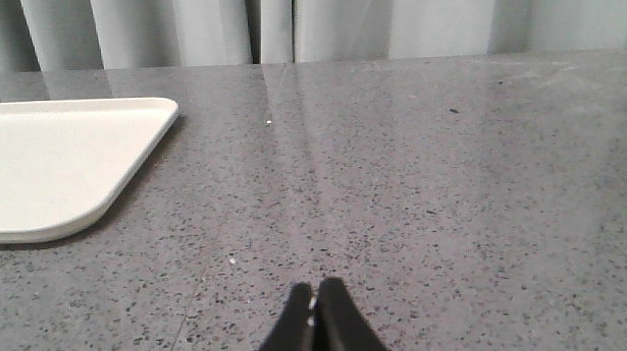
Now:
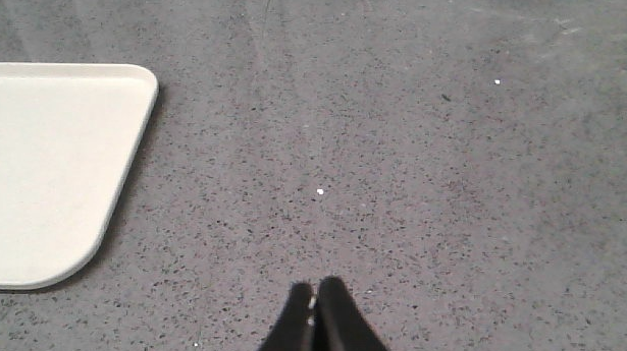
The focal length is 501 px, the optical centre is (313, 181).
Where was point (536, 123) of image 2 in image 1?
[546, 121]
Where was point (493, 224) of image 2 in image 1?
[513, 186]
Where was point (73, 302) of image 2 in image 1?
[74, 254]
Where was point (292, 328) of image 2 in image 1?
on the gripper
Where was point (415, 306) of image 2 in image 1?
[436, 245]
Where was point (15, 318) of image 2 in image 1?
[12, 268]
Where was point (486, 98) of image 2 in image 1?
[494, 109]
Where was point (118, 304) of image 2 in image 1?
[120, 254]
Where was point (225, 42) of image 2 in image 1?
[243, 90]
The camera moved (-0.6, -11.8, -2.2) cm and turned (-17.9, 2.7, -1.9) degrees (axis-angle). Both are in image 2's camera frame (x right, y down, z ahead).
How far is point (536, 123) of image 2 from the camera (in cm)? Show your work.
In image 1: (546, 121)
Lens distortion: small
Without the rotation = (546, 121) rotated by (17.9, -2.7, 1.9) degrees = (542, -38)
Shift in y = -38 - 123 = -161 px
Pixels from centre = -38 - 181 = -219 px
Depth = (focal length * move down - pixels from centre * move ahead) / shift = (501 * (-11.8) - (-219) * (-2.2)) / (-161) = (-5911.8 - 481.8) / (-161) = -6393.6 / (-161) = 39.7 cm
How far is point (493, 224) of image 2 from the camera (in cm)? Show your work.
In image 1: (513, 186)
Lens distortion: small
Without the rotation = (513, 186) rotated by (17.9, -2.7, 1.9) degrees = (497, 33)
Shift in y = 33 - 224 = -191 px
Pixels from centre = 33 - 181 = -148 px
Depth = (focal length * move down - pixels from centre * move ahead) / shift = (501 * (-11.8) - (-148) * (-2.2)) / (-191) = (-5911.8 - 325.6) / (-191) = -6237.4 / (-191) = 32.7 cm
